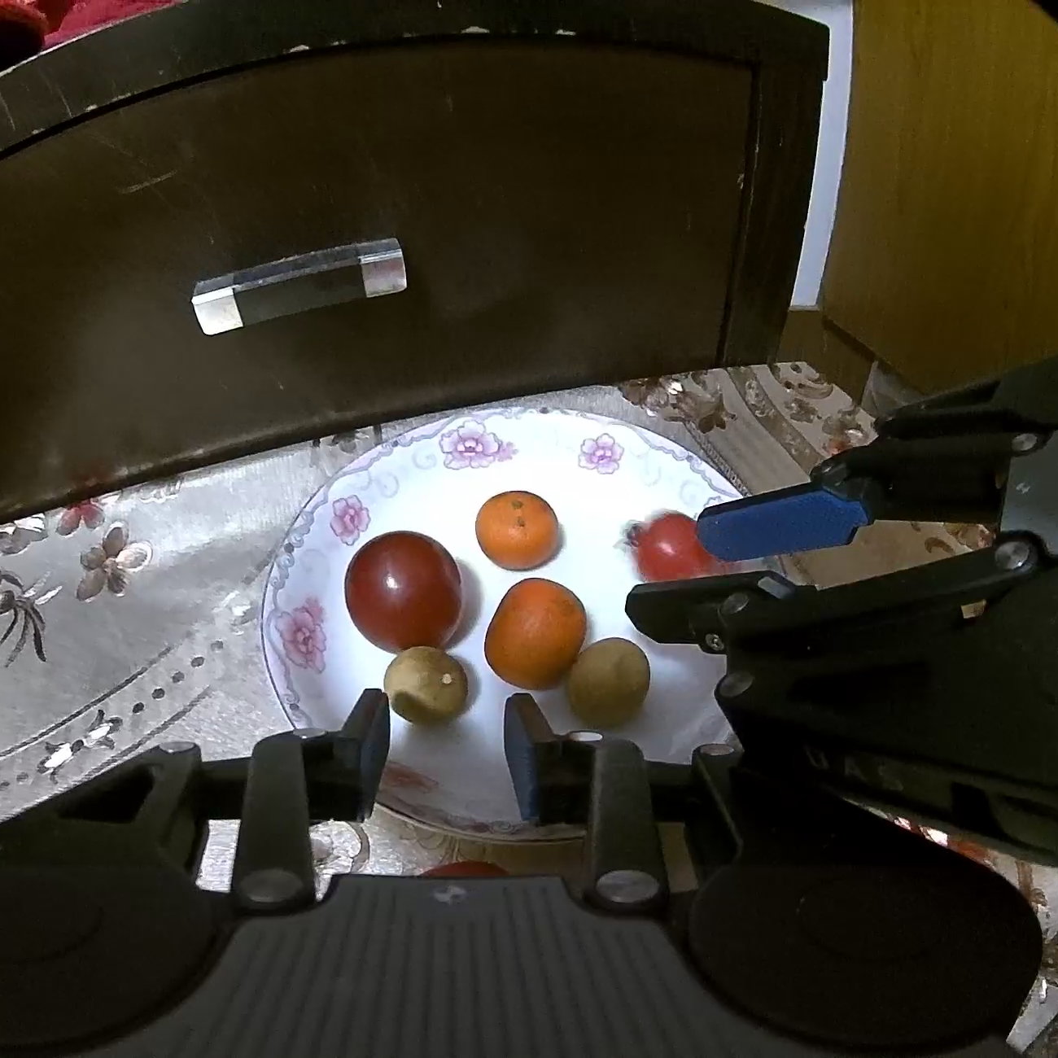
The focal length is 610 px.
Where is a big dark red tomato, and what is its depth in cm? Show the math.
Pixel: (403, 591)
Edge pixels: (345, 599), (462, 584)
Size in the image = sqrt((462 - 345)**2 + (599 - 584)**2) = 118 px
Physical size ~ 3.9 cm
Depth = focal length * physical size / size in the image = 610 * 3.9 / 118 = 20.2 cm
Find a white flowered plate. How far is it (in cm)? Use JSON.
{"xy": [313, 570], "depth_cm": 22.2}
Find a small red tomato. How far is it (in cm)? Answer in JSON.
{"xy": [663, 548], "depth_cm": 19.2}
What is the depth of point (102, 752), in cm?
19.9
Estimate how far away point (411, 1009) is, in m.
0.040
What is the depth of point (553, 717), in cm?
19.2
